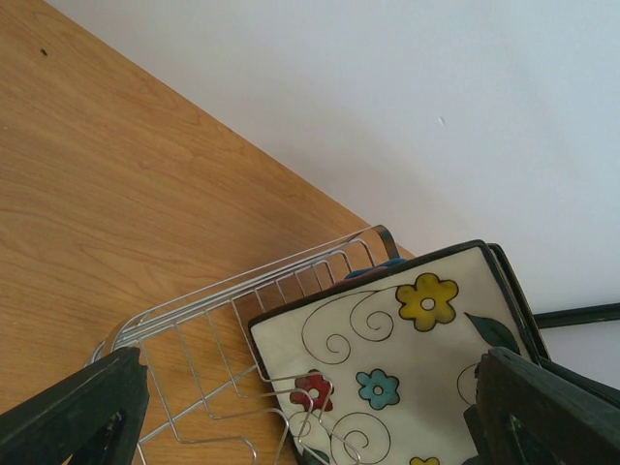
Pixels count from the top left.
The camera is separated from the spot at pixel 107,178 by 31.6 cm.
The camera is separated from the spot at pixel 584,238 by 58.8 cm.
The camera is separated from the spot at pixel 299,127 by 43.0 cm.
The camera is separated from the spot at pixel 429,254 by 29.4 cm.
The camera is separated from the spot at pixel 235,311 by 37.0 cm.
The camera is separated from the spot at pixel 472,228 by 58.6 cm.
